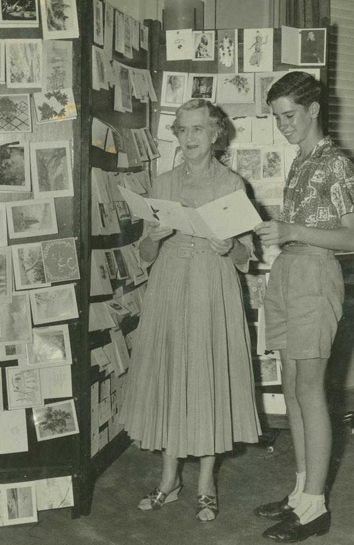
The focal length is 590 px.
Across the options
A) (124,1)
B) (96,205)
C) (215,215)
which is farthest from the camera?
(124,1)

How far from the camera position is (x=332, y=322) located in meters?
2.11

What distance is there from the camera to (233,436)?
94.9 inches

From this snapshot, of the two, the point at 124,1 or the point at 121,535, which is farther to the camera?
the point at 124,1

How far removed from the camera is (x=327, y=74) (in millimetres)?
2918

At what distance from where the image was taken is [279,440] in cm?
327

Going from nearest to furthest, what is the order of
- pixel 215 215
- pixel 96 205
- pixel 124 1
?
1. pixel 215 215
2. pixel 96 205
3. pixel 124 1

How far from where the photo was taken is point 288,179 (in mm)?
2309

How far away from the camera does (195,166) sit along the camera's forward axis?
2.38 metres

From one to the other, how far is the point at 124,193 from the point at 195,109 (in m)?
0.49

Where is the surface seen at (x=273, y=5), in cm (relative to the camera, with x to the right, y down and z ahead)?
(63, -173, 385)

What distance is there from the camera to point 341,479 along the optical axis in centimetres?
277

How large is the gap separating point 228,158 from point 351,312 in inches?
58.7

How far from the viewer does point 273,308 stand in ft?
7.47

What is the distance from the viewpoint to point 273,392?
123 inches

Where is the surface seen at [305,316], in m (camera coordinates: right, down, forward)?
(0.46, 0.16, 2.12)

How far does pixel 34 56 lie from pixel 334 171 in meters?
1.16

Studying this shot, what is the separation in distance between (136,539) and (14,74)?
1.78m

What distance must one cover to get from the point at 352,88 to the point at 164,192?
6.56ft

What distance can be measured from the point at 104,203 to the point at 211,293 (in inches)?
24.3

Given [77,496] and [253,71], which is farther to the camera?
[253,71]

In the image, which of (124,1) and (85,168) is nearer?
(85,168)

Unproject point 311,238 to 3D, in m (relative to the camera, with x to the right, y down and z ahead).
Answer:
(0.46, -0.12, 2.03)
